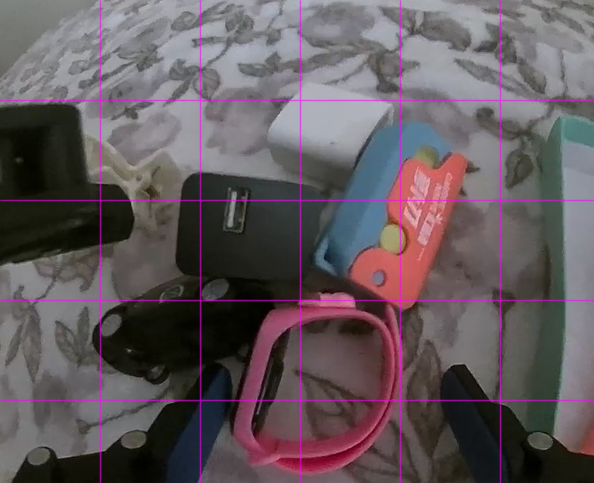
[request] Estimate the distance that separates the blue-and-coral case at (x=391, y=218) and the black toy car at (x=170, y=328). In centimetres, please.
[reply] 8.6
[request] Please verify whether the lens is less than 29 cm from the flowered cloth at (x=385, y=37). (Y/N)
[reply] Y
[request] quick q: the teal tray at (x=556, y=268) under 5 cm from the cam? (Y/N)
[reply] N
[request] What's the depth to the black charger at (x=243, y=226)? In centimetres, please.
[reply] 10.7
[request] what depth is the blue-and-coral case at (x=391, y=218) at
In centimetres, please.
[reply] 11.8
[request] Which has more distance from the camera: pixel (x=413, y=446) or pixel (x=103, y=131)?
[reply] pixel (x=103, y=131)
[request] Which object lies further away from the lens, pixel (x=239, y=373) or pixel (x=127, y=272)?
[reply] pixel (x=127, y=272)
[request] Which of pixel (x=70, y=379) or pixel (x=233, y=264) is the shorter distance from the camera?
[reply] pixel (x=233, y=264)
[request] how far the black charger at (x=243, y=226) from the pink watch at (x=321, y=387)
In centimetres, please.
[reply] 6.4
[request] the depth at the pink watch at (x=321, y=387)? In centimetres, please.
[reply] 12.3
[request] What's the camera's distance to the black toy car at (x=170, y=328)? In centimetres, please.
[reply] 11.8
